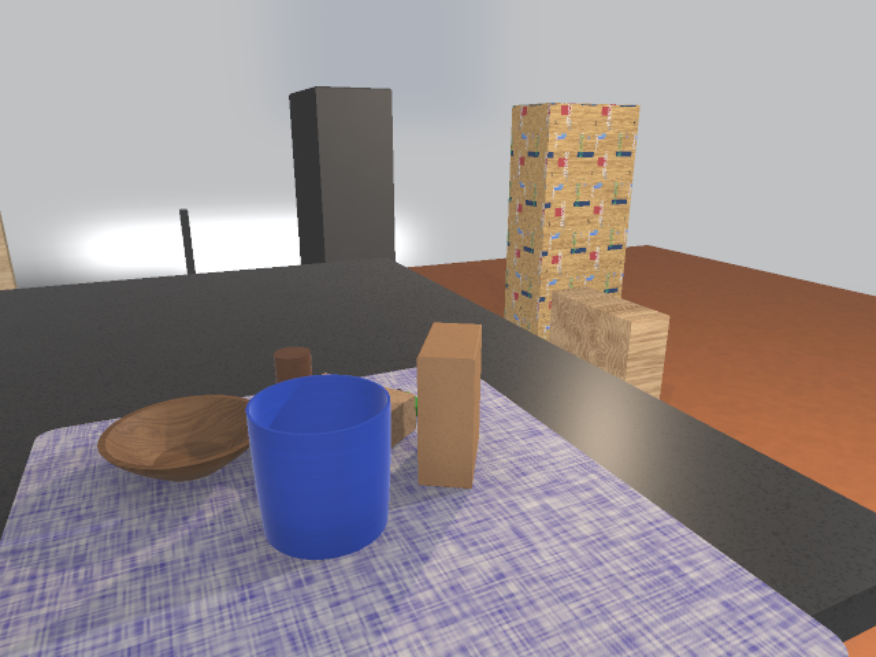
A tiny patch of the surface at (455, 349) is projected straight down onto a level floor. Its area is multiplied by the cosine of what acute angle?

0°

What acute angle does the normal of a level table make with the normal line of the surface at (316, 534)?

86°

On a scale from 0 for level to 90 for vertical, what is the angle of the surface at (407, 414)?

90°

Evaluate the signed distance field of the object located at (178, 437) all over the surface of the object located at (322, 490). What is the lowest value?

1.2 inches

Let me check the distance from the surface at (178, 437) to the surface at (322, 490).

7.3 inches

